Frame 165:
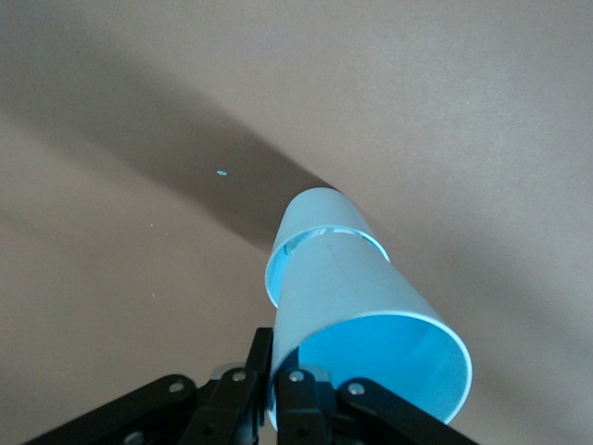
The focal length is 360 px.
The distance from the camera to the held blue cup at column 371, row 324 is 19 cm.
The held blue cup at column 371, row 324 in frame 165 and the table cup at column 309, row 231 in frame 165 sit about 6 cm from each other.
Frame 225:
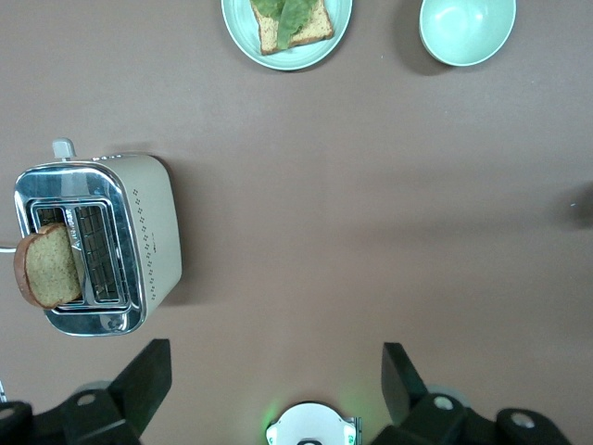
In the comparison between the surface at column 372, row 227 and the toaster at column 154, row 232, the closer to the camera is the toaster at column 154, row 232.
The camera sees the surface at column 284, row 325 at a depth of 70 cm.
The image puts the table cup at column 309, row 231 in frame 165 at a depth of 21 cm.
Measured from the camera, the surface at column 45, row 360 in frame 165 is 36 cm away.
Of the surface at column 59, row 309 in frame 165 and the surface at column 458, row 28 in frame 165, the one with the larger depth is the surface at column 59, row 309 in frame 165.
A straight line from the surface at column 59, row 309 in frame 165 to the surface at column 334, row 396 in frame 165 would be 32 cm long.
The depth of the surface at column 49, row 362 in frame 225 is 74 cm.
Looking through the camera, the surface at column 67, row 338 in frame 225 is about 72 cm away.
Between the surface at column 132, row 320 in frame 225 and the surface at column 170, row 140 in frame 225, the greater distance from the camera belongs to the surface at column 170, row 140 in frame 225.
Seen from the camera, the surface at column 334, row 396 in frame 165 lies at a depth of 11 cm.
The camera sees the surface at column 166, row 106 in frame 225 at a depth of 60 cm.
